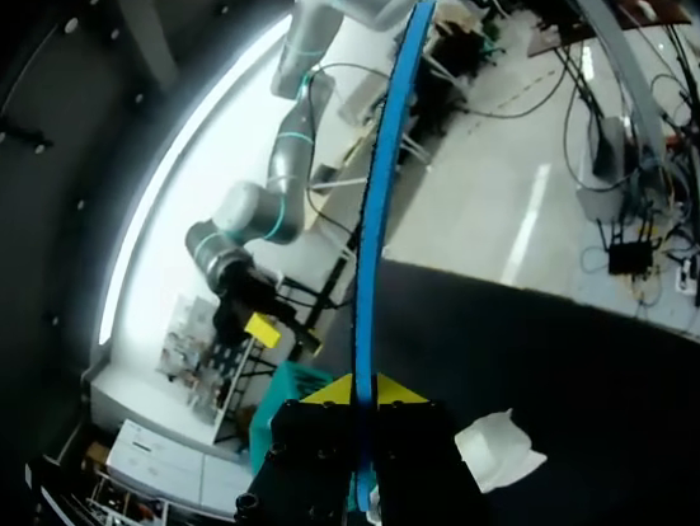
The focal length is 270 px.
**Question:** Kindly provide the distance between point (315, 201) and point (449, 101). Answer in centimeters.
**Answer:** That's roughly 212.9 centimeters.

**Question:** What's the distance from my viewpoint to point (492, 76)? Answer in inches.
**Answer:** About 92.6 inches from the camera.

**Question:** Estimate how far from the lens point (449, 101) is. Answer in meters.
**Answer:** 2.795 meters, roughly.

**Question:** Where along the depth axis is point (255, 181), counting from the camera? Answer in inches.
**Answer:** 111.2 inches or so.

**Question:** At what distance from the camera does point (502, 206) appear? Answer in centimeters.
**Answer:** It's roughly 149.5 centimeters from the lens.

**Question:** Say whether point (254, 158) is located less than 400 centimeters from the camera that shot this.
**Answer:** yes

